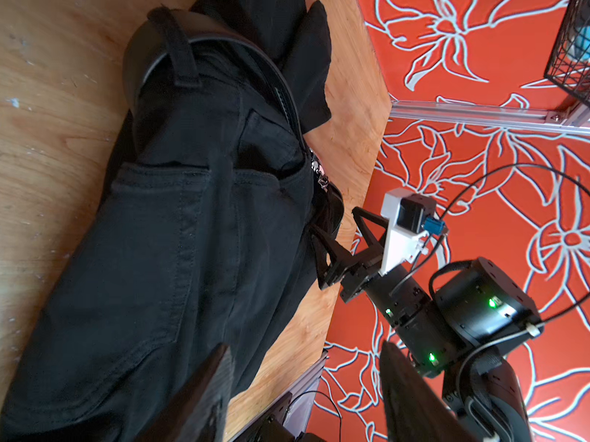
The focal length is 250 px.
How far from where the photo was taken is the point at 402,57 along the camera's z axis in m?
0.542

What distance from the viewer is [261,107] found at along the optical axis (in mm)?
205

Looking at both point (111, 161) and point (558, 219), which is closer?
point (111, 161)

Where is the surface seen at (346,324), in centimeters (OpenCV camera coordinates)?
(15.9, 30.1, 77.2)

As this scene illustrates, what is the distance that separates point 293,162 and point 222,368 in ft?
0.679

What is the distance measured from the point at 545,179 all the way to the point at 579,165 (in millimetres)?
64

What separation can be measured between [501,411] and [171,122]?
0.355 meters

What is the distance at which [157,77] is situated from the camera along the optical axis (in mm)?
148

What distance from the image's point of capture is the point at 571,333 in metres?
0.526

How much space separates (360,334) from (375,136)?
0.538 metres

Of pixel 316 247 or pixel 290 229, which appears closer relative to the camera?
pixel 290 229

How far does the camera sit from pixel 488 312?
0.768 feet

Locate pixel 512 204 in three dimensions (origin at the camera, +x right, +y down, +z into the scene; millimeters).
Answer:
(538, -38, 597)

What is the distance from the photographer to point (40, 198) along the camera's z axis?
0.156m

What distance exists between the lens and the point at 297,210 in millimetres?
273

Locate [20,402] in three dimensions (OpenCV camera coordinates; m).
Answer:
(-0.156, 0.097, 0.147)

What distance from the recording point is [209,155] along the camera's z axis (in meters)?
0.166

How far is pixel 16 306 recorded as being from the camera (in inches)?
6.31

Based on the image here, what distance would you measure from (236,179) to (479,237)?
67.9cm

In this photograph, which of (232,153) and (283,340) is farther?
(283,340)

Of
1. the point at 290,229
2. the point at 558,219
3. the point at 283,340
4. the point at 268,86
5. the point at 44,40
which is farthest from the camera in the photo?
the point at 558,219

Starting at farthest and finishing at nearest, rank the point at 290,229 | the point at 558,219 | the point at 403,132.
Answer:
1. the point at 403,132
2. the point at 558,219
3. the point at 290,229

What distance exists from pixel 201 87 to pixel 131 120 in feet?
0.212
